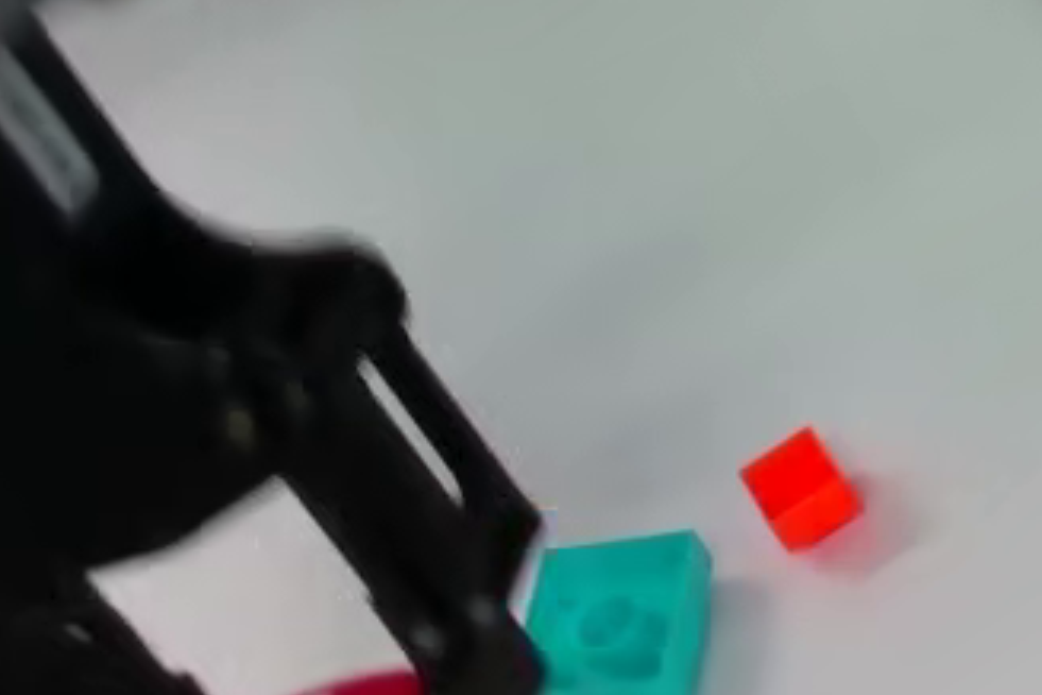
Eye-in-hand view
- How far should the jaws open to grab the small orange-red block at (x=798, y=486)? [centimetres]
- 1.5 centimetres
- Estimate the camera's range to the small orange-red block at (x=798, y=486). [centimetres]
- 33.4 centimetres
